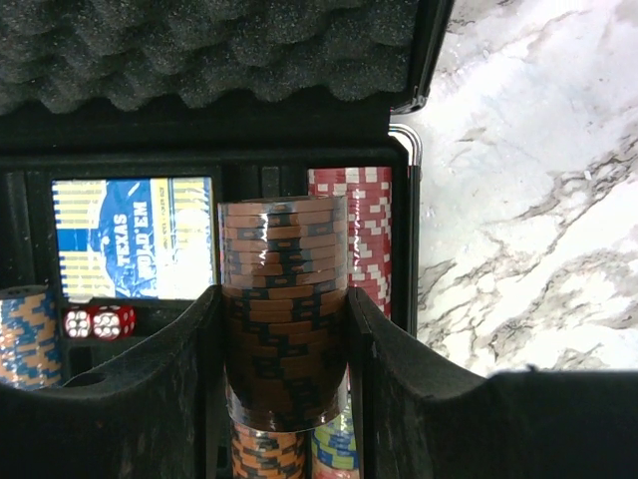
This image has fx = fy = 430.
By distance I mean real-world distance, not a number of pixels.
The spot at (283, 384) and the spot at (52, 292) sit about 19 cm from each other.
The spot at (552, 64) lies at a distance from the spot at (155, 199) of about 21 cm.
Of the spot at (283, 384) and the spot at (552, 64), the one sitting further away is the spot at (552, 64).
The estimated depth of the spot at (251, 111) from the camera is 20 cm.
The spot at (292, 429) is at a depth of 12 cm.
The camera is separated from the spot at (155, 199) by 22 cm.
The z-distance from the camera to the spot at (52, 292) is 24 cm.
